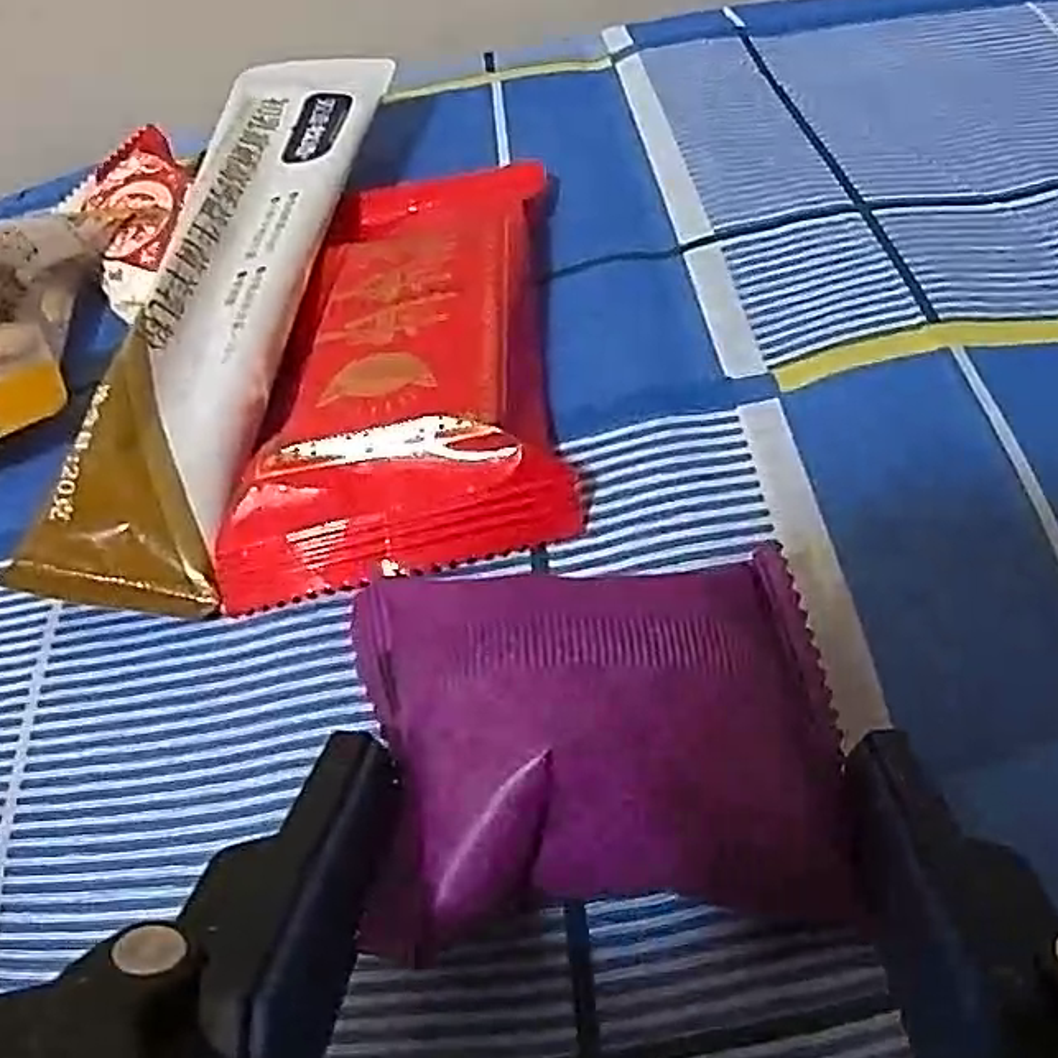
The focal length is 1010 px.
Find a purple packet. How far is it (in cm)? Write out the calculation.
Location: (589, 736)
Opposite edges: (401, 771), (836, 731)
Size in pixels = sqrt((836 - 401)**2 + (771 - 731)**2) = 437 px
Physical size ~ 5.1 cm
Depth = focal length * physical size / size in pixels = 1010 * 5.1 / 437 = 11.8 cm
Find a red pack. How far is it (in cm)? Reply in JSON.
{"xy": [407, 454], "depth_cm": 16.1}
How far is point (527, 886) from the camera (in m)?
0.11
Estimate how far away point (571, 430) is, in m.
0.18
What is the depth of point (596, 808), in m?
0.11
